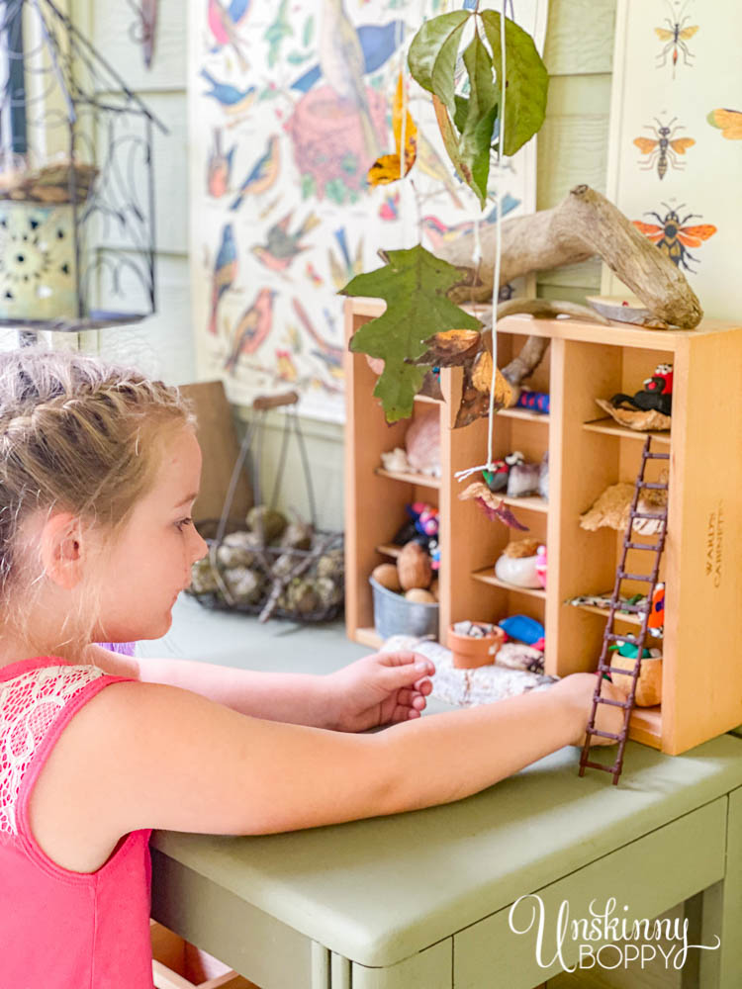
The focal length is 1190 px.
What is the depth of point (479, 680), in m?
1.40
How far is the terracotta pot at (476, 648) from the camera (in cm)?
143.0
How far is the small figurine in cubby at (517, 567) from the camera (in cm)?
146.6
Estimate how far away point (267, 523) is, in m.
1.88
